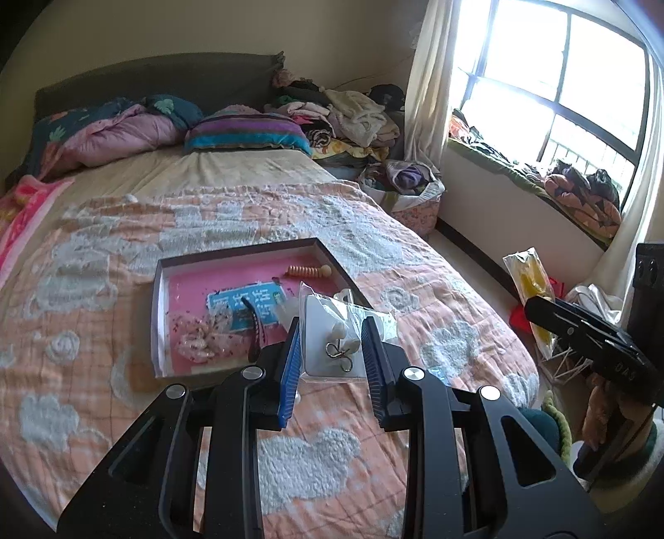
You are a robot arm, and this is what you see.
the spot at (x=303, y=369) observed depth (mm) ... 113
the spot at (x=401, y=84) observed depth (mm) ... 1691
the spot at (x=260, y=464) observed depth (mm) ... 201
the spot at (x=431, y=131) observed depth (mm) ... 1566
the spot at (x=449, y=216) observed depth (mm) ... 1744
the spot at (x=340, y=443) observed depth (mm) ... 240
